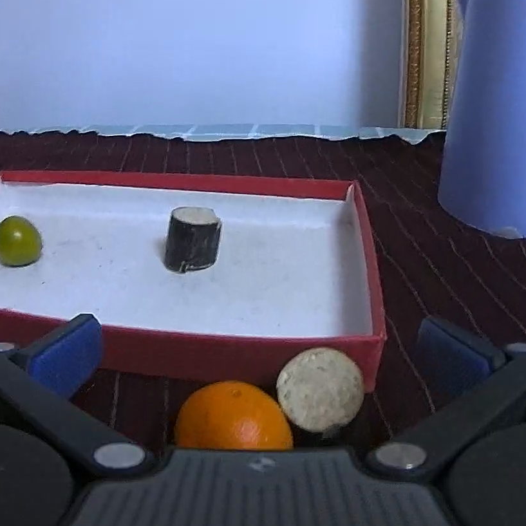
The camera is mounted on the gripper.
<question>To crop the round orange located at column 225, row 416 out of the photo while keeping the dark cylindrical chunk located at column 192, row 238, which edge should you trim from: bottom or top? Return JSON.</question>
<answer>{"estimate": "bottom"}</answer>
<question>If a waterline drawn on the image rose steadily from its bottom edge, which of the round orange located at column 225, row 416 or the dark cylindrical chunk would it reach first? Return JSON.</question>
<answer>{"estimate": "the round orange"}</answer>
